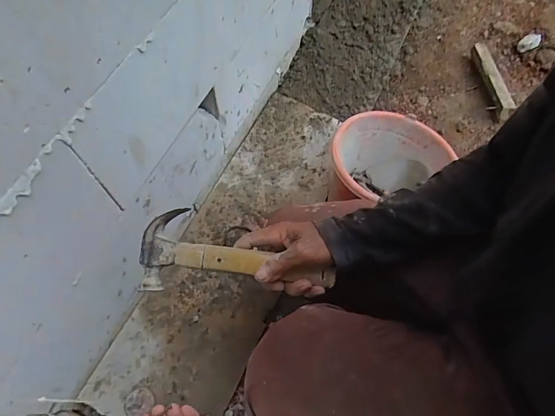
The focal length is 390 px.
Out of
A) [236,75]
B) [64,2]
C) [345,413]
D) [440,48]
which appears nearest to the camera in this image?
[345,413]

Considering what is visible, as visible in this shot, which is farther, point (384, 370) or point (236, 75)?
point (236, 75)

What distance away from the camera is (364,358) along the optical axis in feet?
1.071

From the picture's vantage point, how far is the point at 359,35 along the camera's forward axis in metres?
1.164

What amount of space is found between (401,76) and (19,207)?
107.1 centimetres

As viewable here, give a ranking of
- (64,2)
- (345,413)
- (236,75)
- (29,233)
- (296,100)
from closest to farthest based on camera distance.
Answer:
(345,413) < (64,2) < (29,233) < (236,75) < (296,100)

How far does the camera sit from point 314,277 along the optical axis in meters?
0.490

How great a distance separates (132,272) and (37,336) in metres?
0.190

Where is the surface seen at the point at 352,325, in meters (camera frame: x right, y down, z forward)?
(0.068, 0.107, 0.352)

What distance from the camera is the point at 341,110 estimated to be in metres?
1.040

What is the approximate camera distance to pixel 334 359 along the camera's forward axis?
0.322 m

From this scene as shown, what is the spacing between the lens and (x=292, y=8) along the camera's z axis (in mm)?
943

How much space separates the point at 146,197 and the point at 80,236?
0.470 ft

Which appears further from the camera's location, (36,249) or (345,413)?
(36,249)

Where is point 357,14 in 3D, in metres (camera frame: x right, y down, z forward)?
(0.245, -0.592, 1.183)

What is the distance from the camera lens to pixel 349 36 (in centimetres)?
115.4

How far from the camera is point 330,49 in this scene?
3.578 feet

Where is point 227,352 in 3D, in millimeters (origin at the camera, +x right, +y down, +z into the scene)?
(-98, 282, 754)

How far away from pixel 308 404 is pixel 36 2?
419 millimetres

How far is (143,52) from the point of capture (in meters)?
0.504

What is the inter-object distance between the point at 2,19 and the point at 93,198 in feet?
0.811

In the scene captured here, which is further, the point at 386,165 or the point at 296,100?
the point at 296,100

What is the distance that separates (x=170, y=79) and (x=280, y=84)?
1.738ft
